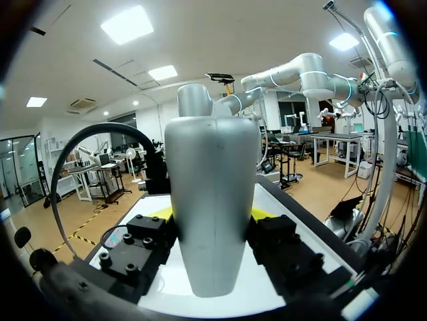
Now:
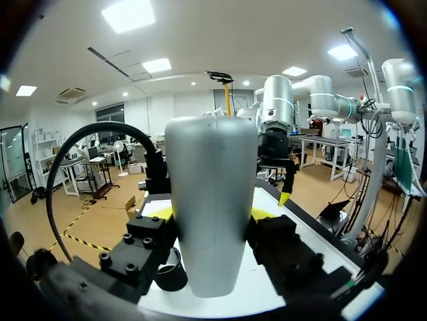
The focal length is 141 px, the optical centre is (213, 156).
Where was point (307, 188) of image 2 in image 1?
[320, 188]
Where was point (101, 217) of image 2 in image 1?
[111, 220]
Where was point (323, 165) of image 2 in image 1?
[337, 163]
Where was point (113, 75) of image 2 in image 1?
[121, 85]
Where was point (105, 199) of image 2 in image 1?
[116, 204]
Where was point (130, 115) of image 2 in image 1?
[142, 123]
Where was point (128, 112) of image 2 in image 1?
[140, 120]
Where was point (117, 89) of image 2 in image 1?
[127, 98]
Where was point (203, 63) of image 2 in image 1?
[208, 67]
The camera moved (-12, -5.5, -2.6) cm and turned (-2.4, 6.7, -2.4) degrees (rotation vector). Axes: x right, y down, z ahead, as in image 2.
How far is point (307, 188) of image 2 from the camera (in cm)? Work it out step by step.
Same point in image 1: (320, 188)
Lens distortion: too large to triangulate
Depth by eye ≈ 201.2 cm
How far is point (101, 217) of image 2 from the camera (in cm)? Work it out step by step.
Same point in image 1: (111, 220)
Lens distortion: too large to triangulate
Depth by eye ≈ 148.4 cm
